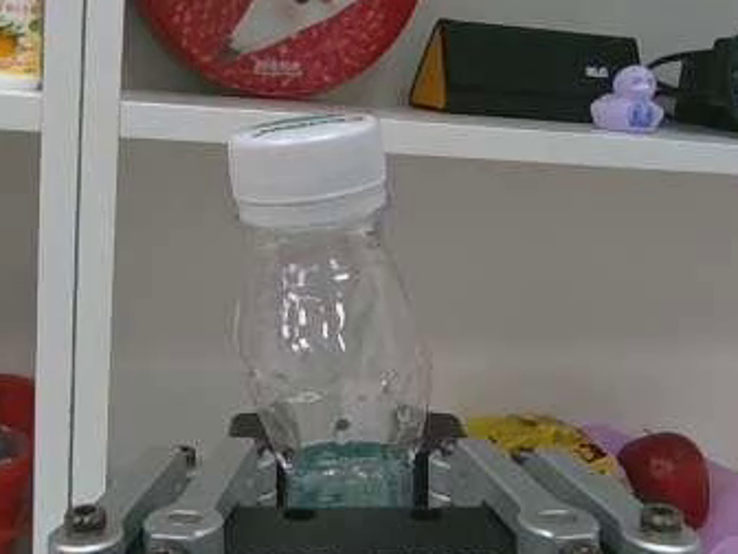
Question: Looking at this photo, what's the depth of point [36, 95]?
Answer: Around 40.8 centimeters

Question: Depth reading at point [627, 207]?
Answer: Around 80.3 centimeters

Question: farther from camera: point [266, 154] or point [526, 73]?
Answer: Point [526, 73]

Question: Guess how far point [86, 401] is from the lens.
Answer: Around 45.1 centimeters

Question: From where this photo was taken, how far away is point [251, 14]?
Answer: Around 58.4 centimeters

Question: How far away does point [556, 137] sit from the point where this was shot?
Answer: Around 50.0 centimeters

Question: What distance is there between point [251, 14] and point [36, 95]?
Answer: Around 21.5 centimeters

